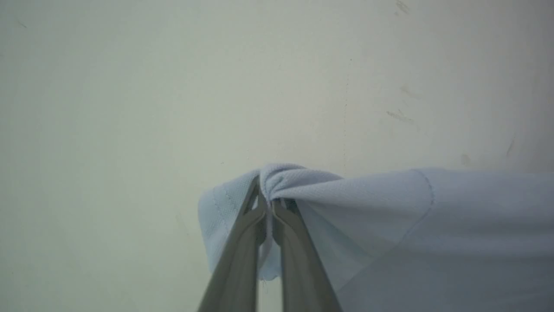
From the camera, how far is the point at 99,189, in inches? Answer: That's 9.9 inches.
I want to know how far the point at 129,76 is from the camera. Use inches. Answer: Somewhere near 9.0 inches.
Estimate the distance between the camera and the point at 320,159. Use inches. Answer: Close to 9.2 inches.
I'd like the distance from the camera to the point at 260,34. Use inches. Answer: Roughly 8.6 inches from the viewpoint.
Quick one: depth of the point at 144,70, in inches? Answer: It's roughly 9.0 inches from the lens.
